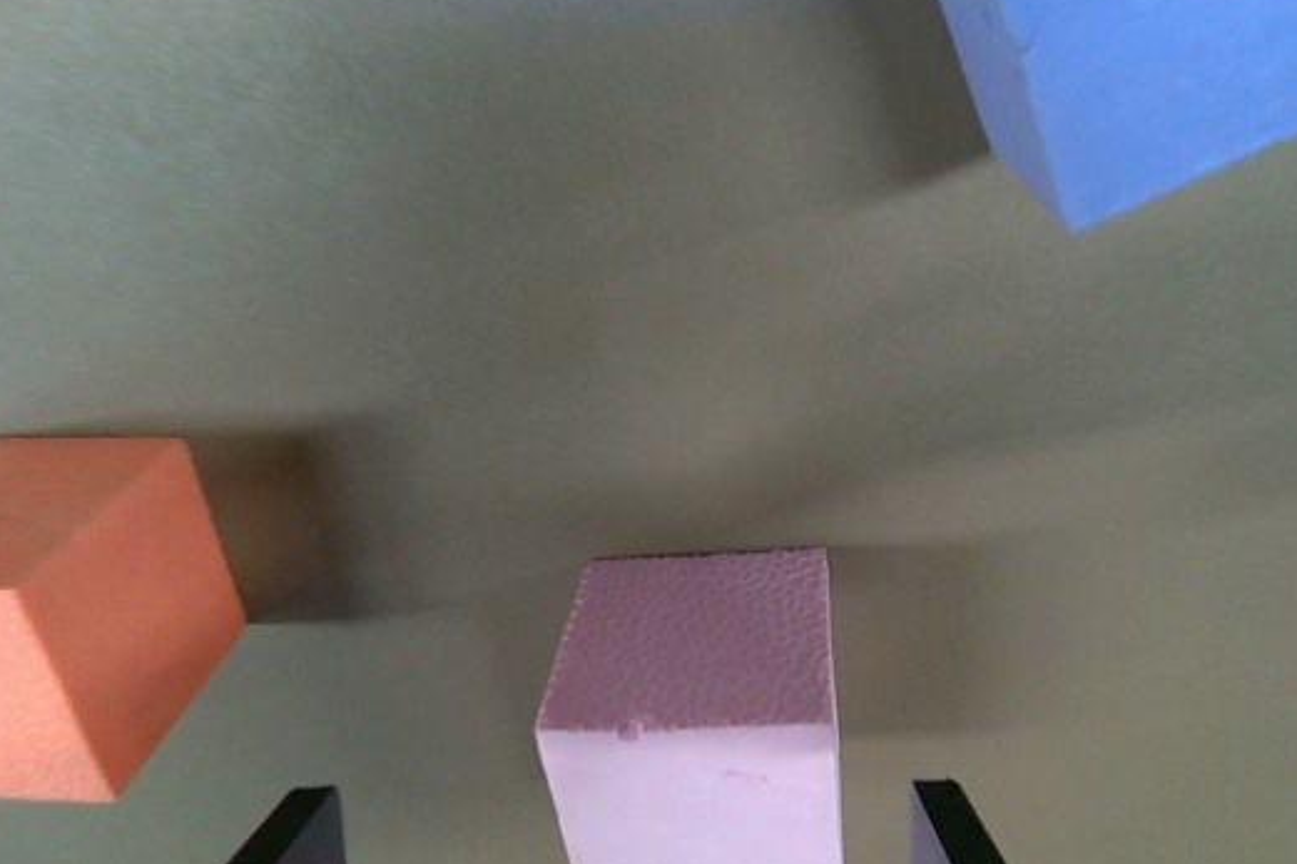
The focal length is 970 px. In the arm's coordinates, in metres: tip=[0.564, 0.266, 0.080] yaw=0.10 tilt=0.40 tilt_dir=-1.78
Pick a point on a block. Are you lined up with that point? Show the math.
Block: pixel (690, 703)
Where the gripper would land: (653, 686)
Offset right in the image ≈ 0.008 m
Offset up in the image ≈ -0.003 m
Image right, in the arm's axes = (cos(yaw), sin(yaw)) = (cos(0.10), sin(0.10)) = (0.995, 0.100)
Image up, in the arm's axes = (-sin(yaw), cos(yaw)) = (-0.100, 0.995)
Move = offset right × image right + offset up × image up = 0.008 × (0.995, 0.100) + (-0.003) × (-0.100, 0.995) = (0.008, -0.002) m
New position = tip + move = (0.564, 0.266) + (0.008, -0.002) = (0.572, 0.264) m
Distance to move = √(0.008² + (-0.002)²) = 0.008 m
Lined up (within 0.02 m)? 0.008 < 0.02, so yes
